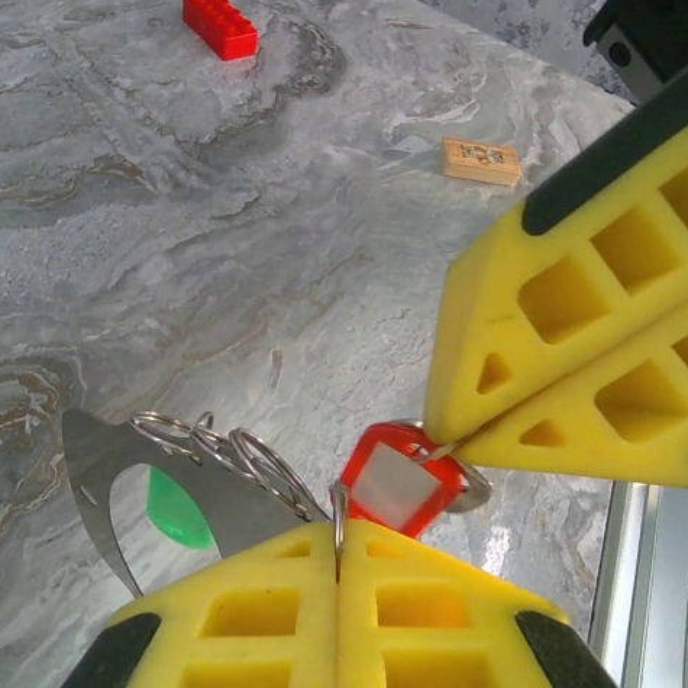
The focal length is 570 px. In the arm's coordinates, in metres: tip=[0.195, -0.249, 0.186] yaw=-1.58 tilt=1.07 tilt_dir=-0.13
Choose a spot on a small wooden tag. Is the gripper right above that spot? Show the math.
Small wooden tag: pixel (481, 158)
Going straight down, the gripper lands at: (247, 664)
Offset right in the picture ~ 0.151 m
Offset up in the picture ~ 0.342 m
Picture right, in the arm's axes = (cos(yaw), sin(yaw)) = (cos(-1.58), sin(-1.58)) = (-0.009, -1.000)
Picture up, in the arm's axes = (-sin(yaw), cos(yaw)) = (1.000, -0.009)
Move = offset right * picture right + offset up * picture up = 0.151 * (-0.009, -1.000) + 0.342 * (1.000, -0.009) = (0.341, -0.154) m
Target = tip + move = (0.195, -0.249) + (0.341, -0.154) = (0.536, -0.403) m
Length of the move = sqrt(0.341**2 + (-0.154)**2) = 0.374 m
Lined up (within 0.02 m)? 0.374 >= 0.02, so no
